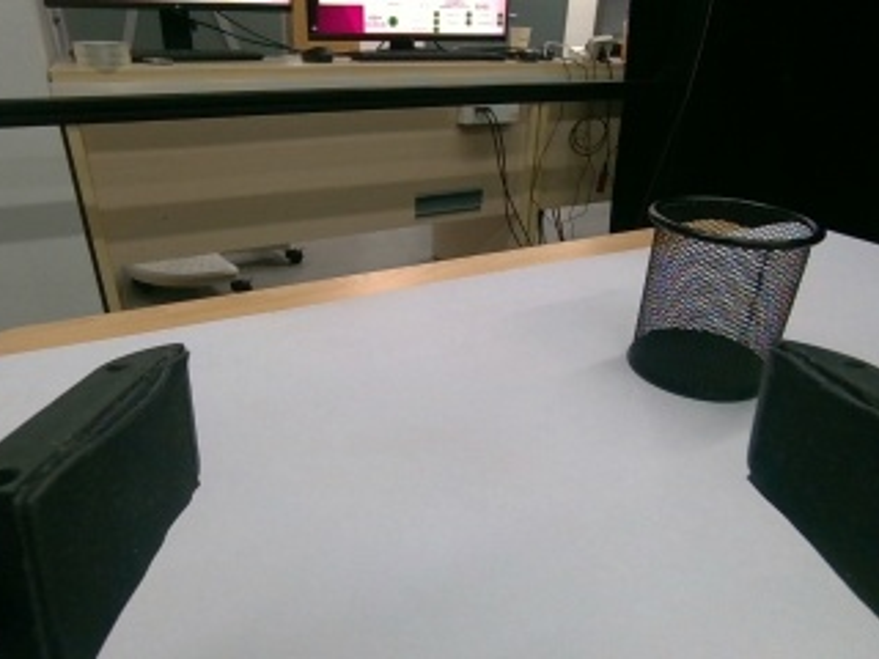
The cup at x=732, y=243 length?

122 mm

